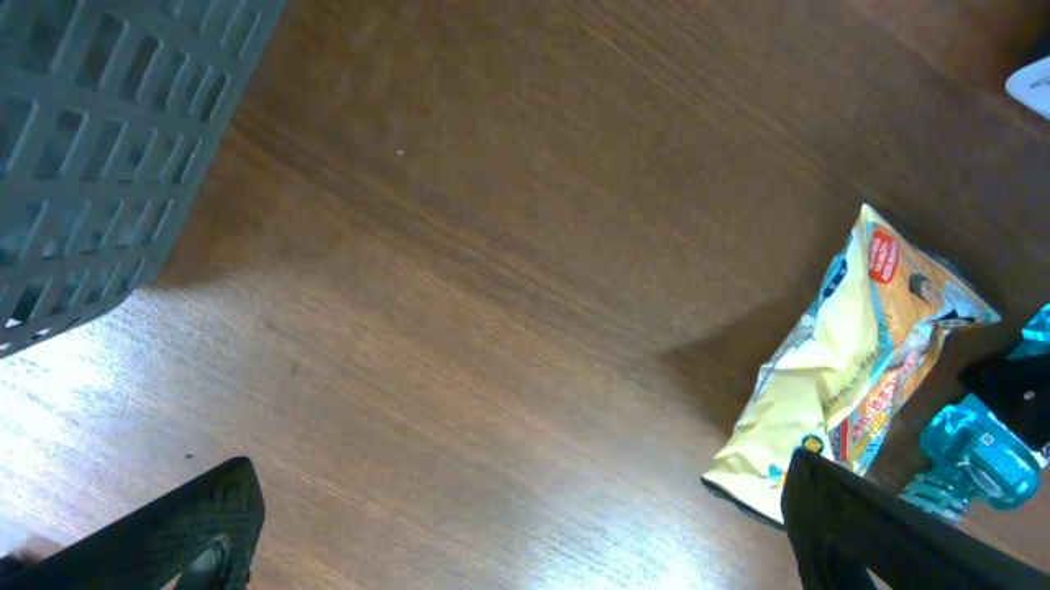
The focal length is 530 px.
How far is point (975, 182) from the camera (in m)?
0.352
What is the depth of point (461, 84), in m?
0.329
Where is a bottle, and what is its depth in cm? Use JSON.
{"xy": [975, 459], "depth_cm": 33.8}
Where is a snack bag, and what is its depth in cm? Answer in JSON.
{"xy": [853, 369], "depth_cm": 31.9}
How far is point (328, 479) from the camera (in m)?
0.358
